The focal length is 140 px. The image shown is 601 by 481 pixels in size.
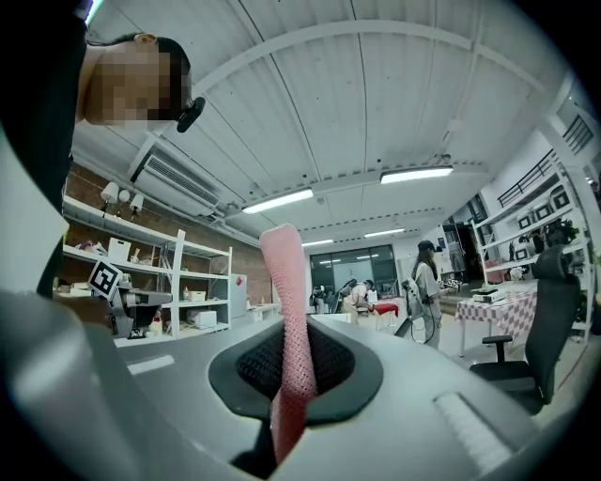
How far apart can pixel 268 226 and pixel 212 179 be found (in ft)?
6.874

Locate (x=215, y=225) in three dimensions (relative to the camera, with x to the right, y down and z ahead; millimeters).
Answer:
(-1792, -391, 2748)

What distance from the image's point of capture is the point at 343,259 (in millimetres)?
5313

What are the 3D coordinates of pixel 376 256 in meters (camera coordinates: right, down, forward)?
(2.894, 0.480, 5.022)

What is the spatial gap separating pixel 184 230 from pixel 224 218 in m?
0.849

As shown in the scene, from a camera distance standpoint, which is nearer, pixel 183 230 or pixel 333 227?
pixel 183 230

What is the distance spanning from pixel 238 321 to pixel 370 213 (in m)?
3.950

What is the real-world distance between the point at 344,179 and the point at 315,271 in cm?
400.7

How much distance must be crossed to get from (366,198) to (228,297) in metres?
3.366

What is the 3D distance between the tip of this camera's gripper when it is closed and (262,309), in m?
3.738

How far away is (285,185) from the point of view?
92.27 inches

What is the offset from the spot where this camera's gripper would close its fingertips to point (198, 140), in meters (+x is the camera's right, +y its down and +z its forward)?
(-1.234, -1.327, 1.184)

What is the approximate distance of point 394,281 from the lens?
4.546 meters

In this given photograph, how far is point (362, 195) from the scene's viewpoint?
2707 millimetres

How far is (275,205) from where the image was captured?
2206 mm

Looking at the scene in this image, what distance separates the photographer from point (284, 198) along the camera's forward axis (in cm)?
206.5

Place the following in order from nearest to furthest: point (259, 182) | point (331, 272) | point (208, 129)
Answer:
1. point (208, 129)
2. point (259, 182)
3. point (331, 272)

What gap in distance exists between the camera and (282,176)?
6.920 ft

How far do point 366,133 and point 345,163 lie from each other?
547 millimetres

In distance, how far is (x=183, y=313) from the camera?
1.882 m

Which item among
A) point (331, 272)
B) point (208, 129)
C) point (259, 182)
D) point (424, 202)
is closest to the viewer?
point (208, 129)

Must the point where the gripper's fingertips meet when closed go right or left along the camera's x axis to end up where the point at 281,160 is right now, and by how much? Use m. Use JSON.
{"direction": "left", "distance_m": 0.255}

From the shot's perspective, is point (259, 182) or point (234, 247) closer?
point (259, 182)

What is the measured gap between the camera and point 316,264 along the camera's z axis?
5559mm

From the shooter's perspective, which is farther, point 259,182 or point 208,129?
point 259,182

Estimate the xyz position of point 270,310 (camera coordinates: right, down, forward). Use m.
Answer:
(-0.830, 1.891, 3.810)

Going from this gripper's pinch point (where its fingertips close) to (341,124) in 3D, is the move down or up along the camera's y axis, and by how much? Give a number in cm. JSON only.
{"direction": "up", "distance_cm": 142.4}
